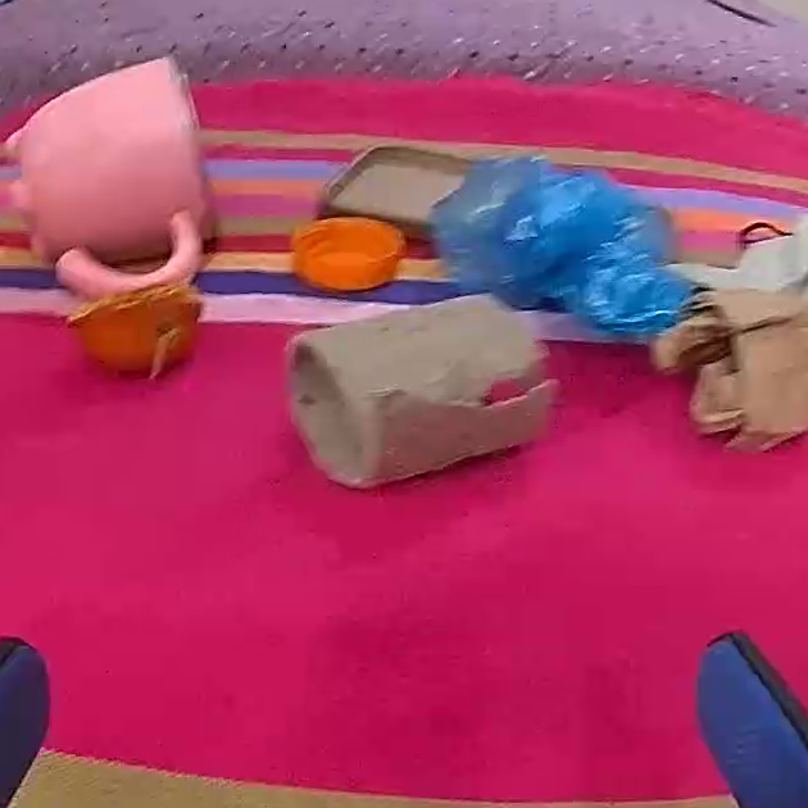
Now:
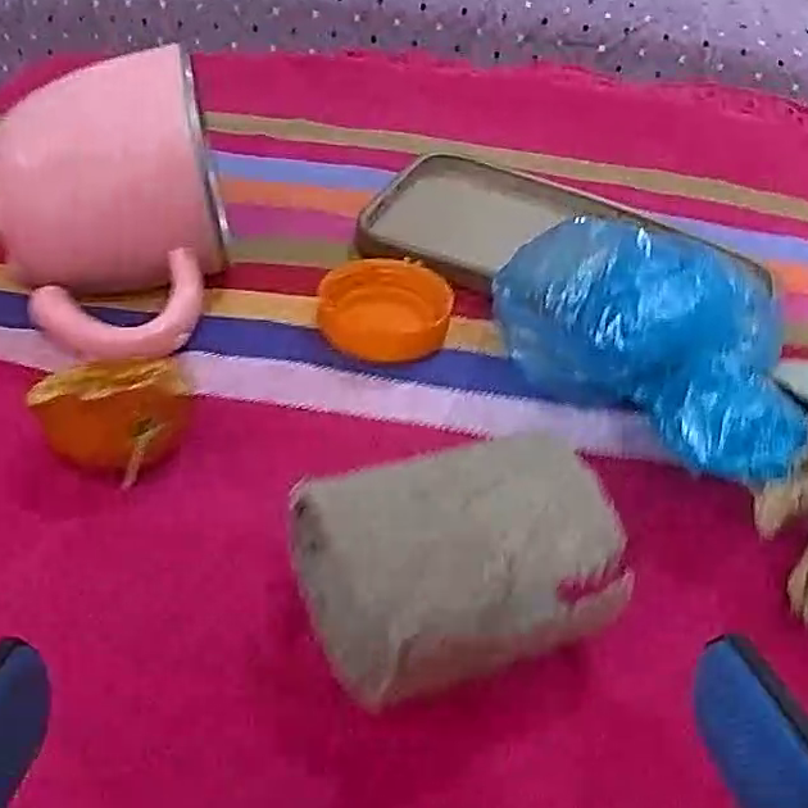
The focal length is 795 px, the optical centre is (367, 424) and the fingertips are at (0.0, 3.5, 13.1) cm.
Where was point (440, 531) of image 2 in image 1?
[402, 349]
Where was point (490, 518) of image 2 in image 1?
[439, 341]
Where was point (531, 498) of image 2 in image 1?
[469, 329]
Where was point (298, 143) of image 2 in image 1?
[264, 148]
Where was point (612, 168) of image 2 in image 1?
[534, 149]
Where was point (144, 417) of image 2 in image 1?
[165, 321]
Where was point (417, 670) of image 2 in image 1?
[393, 445]
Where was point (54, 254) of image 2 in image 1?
[75, 226]
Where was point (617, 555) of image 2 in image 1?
[537, 367]
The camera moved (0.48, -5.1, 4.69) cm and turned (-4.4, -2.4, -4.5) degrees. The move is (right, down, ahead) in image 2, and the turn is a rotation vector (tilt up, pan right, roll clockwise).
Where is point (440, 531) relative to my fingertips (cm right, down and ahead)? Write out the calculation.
In image 1: (402, 349)
Lens distortion: small
Corrected for the turn = (402, 349) rotated by (4.4, 2.4, 4.5) degrees = (444, 291)
Shift in y = 291 − 531 = -240 px
Pixels from centre = 291 − 424 = -133 px
Depth = (focal length × move down − pixels from centre × move ahead) / shift = (795 × (-5.1) − (-133) × 4.69) / (-240) = (-4054.5 − (-623.77)) / (-240) = -3430.73 / (-240) = 14.3 cm
Right of the camera = (x − centre x) × depth / focal length = (440 − 367) × 14.3 / 795 = 1.3 cm
Down from the camera = (y − centre y) × depth / focal length = (531 − 424) × 14.3 / 795 = 1.9 cm
From the fingertips = (right, down, depth) − fingertips = (1.3, 1.9, 14.3) − (0.0, 3.5, 13.1) = (1.3, -1.6, 1.2) cm
If I closed now, would that point be between the fingertips? no
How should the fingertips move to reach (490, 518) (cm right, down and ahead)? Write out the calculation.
In image 1: (439, 341)
Lens distortion: small
Corrected for the turn = (439, 341) rotated by (4.4, 2.4, 4.5) degrees = (482, 286)
Shift in y = 286 − 518 = -232 px
Pixels from centre = 286 − 424 = -138 px
Depth = (focal length × move down − pixels from centre × move ahead) / shift = (795 × (-5.1) − (-138) × 4.69) / (-232) = (-4054.5 − (-647.22)) / (-232) = -3407.28 / (-232) = 14.7 cm
Right of the camera = (x − centre x) × depth / focal length = (490 − 367) × 14.7 / 795 = 2.3 cm
Down from the camera = (y − centre y) × depth / focal length = (518 − 424) × 14.7 / 795 = 1.7 cm
From the fingertips = (right, down, depth) − fingertips = (2.3, 1.7, 14.7) − (0.0, 3.5, 13.1) = (2.3, -1.8, 1.6) cm
If I closed now, would that point be between the fingertips? no
